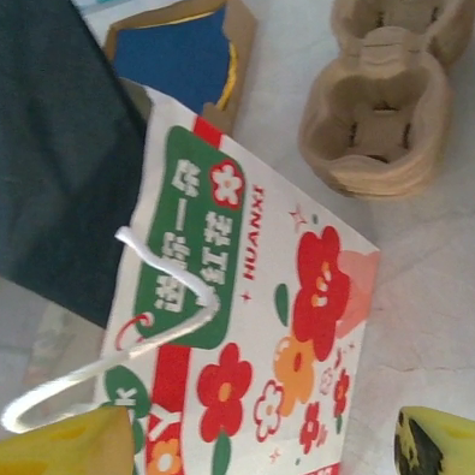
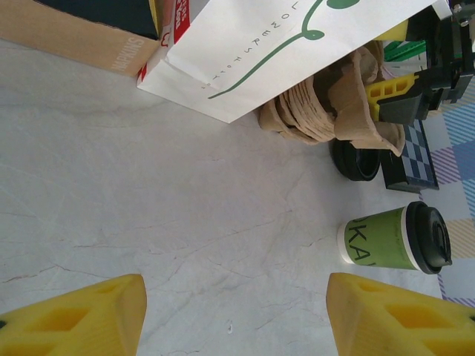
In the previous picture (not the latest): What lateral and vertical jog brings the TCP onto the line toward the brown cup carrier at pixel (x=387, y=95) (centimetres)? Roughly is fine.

right by 10 cm, up by 2 cm

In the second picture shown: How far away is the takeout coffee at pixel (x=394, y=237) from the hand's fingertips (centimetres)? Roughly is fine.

33 cm

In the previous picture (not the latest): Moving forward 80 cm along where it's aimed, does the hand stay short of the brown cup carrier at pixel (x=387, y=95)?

nope

